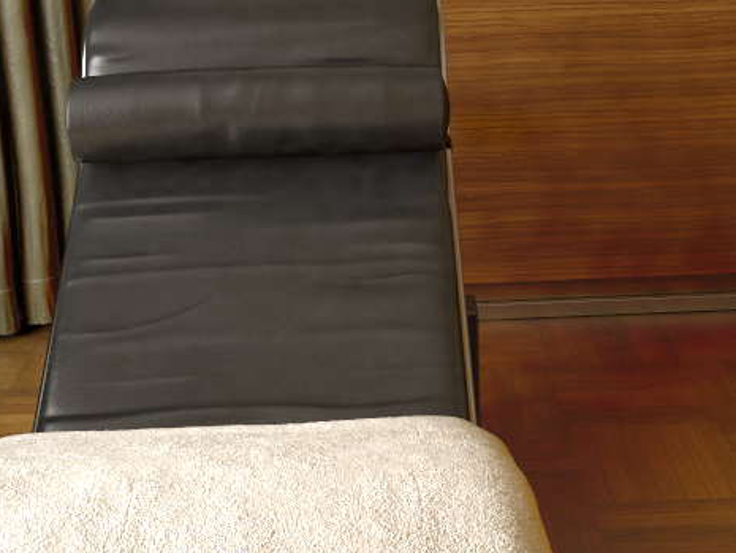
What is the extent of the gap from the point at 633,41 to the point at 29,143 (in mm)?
1259

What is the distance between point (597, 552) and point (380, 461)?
0.89 m

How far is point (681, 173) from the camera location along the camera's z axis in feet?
9.44

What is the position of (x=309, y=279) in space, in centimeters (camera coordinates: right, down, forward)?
(-8, 0, 200)

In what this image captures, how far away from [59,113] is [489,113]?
2.97 ft

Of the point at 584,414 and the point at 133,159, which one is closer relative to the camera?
the point at 133,159

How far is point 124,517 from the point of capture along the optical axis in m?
1.27

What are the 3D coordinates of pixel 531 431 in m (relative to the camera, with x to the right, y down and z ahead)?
(0.29, 0.27, 2.52)

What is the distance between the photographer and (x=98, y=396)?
6.20ft

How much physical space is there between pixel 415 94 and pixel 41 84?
119 cm

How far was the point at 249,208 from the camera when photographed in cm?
209

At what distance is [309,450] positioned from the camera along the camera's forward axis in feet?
4.69

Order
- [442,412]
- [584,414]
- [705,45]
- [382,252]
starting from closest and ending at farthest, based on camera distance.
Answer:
[442,412]
[382,252]
[584,414]
[705,45]

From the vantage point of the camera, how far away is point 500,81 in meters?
2.81

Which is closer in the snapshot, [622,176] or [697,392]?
[697,392]

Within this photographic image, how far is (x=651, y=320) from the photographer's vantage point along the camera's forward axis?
9.71 feet

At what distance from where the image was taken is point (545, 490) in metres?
2.33

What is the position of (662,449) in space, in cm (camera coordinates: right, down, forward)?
(50, 29, 244)

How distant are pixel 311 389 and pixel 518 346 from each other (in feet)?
3.43

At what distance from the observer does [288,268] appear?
6.62 feet

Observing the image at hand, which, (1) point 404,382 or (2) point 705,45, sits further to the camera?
(2) point 705,45

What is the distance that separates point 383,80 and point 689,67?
0.98 meters

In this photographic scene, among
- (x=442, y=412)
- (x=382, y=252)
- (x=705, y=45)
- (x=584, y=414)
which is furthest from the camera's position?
(x=705, y=45)
